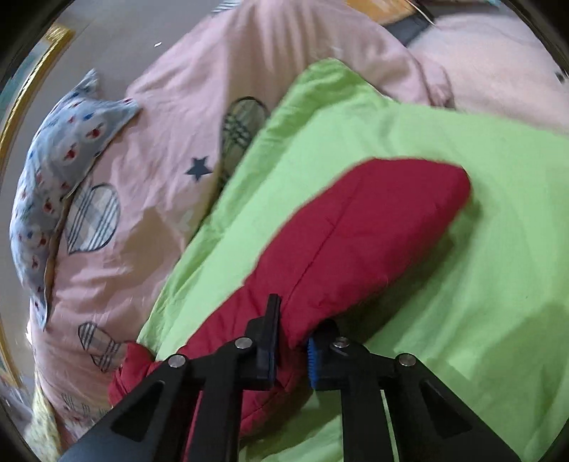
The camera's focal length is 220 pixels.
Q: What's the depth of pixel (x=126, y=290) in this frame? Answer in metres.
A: 0.434 metres
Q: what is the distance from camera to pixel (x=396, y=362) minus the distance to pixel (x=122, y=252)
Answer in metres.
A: -0.347 metres
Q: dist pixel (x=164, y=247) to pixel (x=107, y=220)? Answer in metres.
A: 0.170 metres
